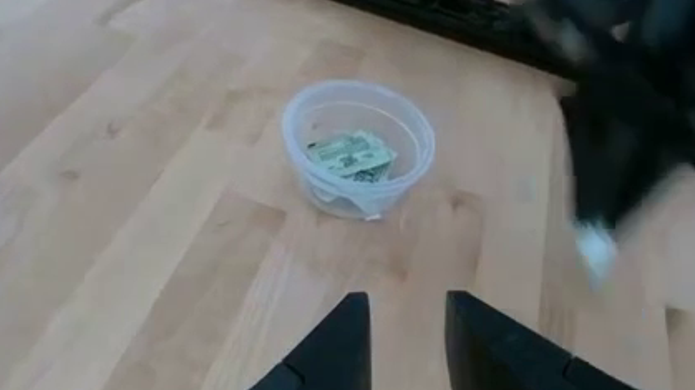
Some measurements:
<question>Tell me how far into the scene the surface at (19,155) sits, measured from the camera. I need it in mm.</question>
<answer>376</answer>
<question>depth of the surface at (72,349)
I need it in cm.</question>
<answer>29.5</answer>
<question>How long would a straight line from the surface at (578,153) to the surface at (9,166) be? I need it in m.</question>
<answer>0.366</answer>
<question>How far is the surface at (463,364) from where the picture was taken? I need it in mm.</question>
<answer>91</answer>
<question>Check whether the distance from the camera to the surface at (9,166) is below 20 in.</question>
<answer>Yes.</answer>
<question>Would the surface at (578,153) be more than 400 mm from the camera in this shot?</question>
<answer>No.</answer>
